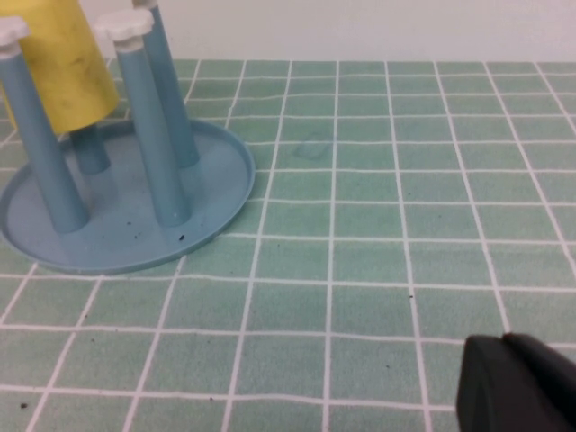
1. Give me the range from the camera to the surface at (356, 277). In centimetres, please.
30.7 centimetres
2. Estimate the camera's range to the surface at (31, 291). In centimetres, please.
31.2 centimetres
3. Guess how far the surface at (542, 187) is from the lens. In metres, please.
0.360 metres
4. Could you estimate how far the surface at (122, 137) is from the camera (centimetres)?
42.4 centimetres
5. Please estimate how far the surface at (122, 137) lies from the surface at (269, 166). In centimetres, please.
12.2 centimetres
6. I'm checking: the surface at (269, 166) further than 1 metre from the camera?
no
